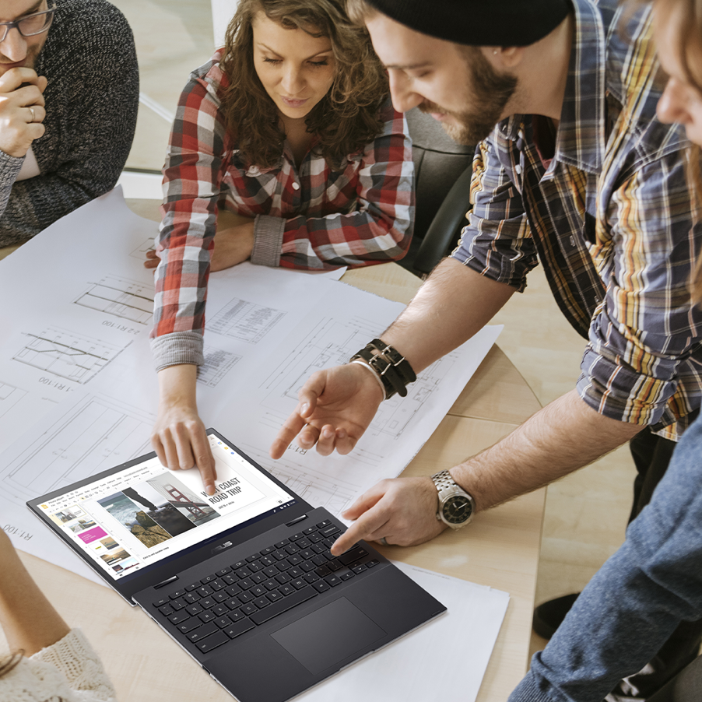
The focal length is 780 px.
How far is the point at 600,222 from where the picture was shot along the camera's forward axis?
39.5 inches

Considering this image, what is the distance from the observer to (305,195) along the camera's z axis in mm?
1683

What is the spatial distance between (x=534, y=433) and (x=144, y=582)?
1.75 feet

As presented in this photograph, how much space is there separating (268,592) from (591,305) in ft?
2.15

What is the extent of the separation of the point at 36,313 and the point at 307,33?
2.25 feet

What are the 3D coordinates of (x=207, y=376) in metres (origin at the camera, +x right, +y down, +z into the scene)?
(-0.24, 0.04, 1.28)

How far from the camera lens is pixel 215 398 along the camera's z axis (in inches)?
48.4

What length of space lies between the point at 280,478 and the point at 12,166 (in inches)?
31.7

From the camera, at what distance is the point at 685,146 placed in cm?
84

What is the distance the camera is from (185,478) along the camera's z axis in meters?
1.08

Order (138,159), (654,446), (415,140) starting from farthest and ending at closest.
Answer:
(138,159) → (415,140) → (654,446)

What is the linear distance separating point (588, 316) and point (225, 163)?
78 centimetres

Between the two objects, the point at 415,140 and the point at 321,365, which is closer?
the point at 321,365

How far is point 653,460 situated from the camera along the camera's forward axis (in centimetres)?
145

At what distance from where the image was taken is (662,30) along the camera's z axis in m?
0.60

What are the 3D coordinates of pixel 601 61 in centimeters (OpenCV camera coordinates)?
(30, -35, 94)

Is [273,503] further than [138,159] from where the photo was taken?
No

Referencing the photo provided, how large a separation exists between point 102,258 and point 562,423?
96cm

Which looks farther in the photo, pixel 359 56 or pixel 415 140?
pixel 415 140

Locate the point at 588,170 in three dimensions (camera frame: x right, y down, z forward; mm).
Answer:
(300, -228, 993)

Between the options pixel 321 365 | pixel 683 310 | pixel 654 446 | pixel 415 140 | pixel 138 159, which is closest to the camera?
pixel 683 310

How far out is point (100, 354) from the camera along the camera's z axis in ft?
4.29

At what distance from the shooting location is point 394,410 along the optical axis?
123cm
